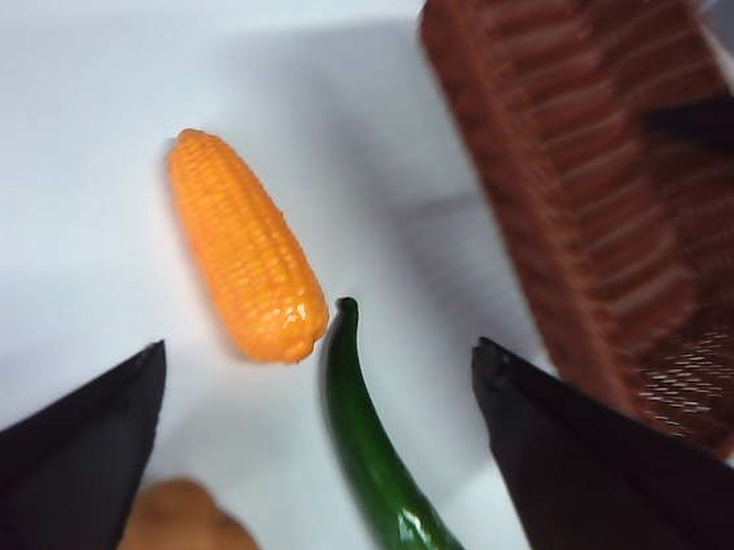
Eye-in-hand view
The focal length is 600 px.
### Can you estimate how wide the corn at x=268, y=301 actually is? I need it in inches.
Around 1.8 inches across.

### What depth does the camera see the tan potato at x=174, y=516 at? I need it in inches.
Close to 8.1 inches.

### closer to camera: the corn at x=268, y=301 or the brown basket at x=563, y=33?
the corn

